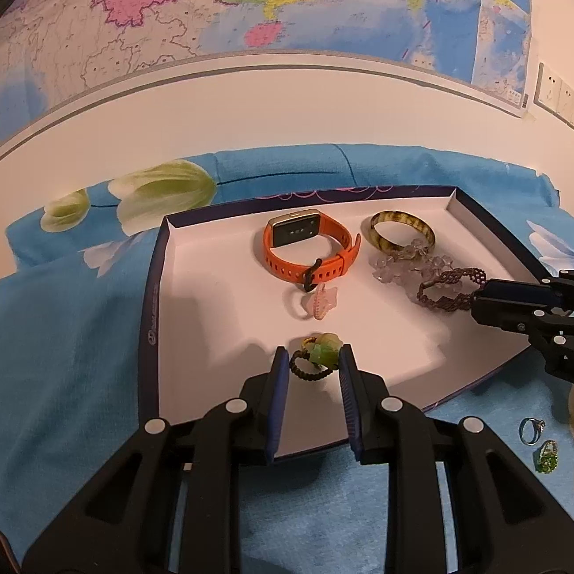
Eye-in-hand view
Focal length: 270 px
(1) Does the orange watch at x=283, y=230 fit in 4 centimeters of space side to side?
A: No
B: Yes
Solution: A
